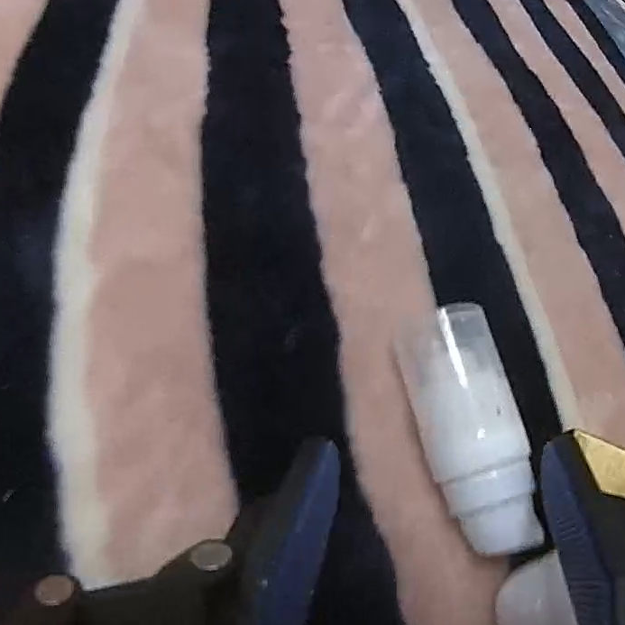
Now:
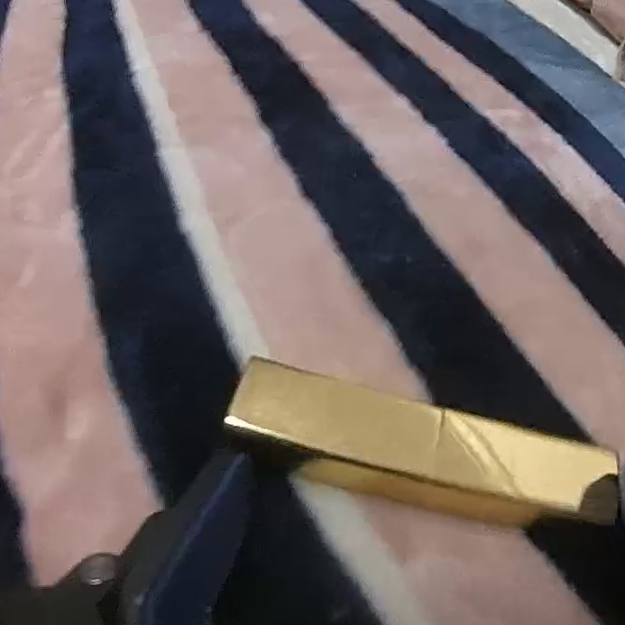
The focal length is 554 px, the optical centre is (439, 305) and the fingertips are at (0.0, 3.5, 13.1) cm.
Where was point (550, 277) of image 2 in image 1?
out of view
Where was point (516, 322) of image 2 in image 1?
out of view
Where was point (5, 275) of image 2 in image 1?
[345, 229]
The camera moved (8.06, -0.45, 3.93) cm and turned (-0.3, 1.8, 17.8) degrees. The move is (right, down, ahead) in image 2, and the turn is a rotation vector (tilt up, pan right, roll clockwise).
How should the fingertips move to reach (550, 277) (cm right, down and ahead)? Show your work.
In image 1: out of view, so can't triangulate
Depth ≈ 18.0 cm
Right of the camera = (x − centre x) × depth / focal length = (550 − 439) × 18.0 / 554 = 3.6 cm
Down from the camera = (y − centre y) × depth / focal length = (277 − 305) × 18.0 / 554 = -0.9 cm
Offset = (right, down, depth) − fingertips = (3.6, -0.9, 18.0) − (0.0, 3.5, 13.1) = (3.6, -4.4, 4.9) cm
Between the fingers? no
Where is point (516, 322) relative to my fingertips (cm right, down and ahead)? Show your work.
In image 1: out of view, so can't triangulate
Depth ≈ 16.2 cm
Right of the camera = (x − centre x) × depth / focal length = (516 − 439) × 16.2 / 554 = 2.3 cm
Down from the camera = (y − centre y) × depth / focal length = (322 − 305) × 16.2 / 554 = 0.5 cm
Offset = (right, down, depth) − fingertips = (2.3, 0.5, 16.2) − (0.0, 3.5, 13.1) = (2.3, -3.0, 3.1) cm
Between the fingers? no
